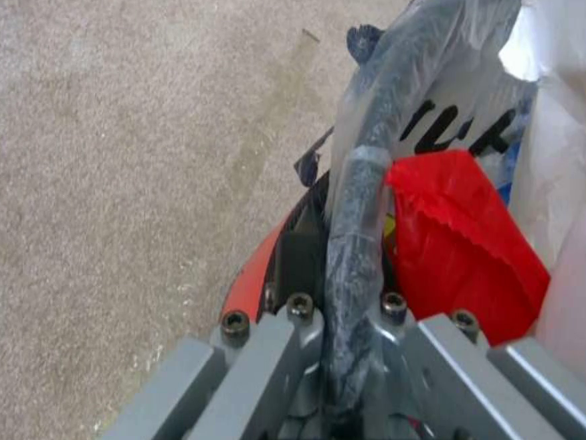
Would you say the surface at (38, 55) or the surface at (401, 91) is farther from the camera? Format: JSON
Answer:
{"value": "surface at (38, 55)"}
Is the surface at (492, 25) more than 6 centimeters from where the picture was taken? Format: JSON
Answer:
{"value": true}
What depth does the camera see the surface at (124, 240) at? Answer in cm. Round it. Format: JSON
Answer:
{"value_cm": 40}
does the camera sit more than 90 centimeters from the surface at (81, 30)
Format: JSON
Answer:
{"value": false}
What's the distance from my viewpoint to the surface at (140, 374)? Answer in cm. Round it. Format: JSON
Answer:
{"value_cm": 35}
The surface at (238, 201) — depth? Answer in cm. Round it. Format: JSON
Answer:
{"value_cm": 48}
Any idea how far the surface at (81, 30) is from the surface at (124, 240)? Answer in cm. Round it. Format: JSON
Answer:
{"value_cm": 29}
